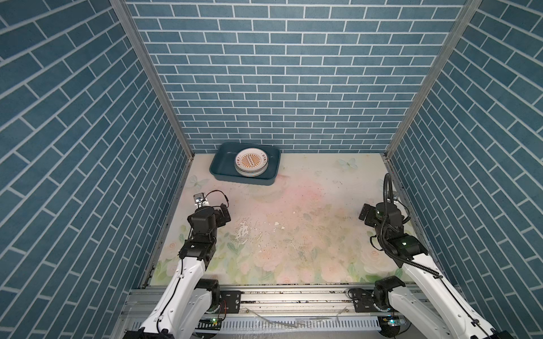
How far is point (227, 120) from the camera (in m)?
1.11
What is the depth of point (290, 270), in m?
0.83
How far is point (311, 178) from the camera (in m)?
1.13
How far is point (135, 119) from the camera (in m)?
0.81
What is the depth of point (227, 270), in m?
0.83
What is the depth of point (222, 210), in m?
0.78
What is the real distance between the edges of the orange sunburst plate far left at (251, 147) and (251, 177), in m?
0.20
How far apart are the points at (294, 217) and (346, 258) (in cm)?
28.2
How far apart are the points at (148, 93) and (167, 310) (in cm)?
86.2
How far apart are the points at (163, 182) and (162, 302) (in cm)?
68.0
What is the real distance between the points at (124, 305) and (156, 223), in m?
0.32
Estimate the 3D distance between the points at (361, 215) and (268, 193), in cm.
47.8
